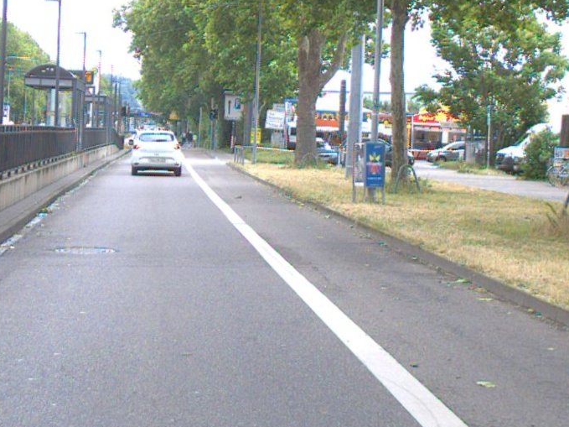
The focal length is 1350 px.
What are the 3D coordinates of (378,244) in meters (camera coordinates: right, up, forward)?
(1.33, -0.42, 19.54)

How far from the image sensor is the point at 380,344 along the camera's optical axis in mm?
10202

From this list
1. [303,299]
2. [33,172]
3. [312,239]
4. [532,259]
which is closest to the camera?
[303,299]

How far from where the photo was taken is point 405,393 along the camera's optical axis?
26.9 feet

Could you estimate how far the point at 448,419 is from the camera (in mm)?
7542

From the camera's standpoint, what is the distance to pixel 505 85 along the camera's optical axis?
76.6 meters

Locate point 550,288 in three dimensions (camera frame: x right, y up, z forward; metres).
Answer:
(2.47, -0.65, 12.90)

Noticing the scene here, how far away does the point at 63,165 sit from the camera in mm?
38465

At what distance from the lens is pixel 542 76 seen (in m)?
75.9

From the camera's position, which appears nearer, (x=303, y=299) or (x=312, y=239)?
(x=303, y=299)

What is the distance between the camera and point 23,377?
854cm

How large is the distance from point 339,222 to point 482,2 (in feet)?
55.1

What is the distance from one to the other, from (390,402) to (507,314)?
4.46 metres

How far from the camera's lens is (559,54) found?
80.3 m

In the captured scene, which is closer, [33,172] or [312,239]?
[312,239]

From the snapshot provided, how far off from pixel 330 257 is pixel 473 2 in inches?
931

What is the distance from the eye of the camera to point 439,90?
79.4 metres

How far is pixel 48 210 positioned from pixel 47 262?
9818 millimetres

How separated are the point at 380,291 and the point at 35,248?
237 inches

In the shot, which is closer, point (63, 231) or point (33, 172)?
point (63, 231)

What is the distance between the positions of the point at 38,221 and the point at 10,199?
1.01 meters

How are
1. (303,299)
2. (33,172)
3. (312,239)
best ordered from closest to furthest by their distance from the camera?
1. (303,299)
2. (312,239)
3. (33,172)

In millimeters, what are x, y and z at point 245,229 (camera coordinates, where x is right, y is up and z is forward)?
(-637, -248, 22043)
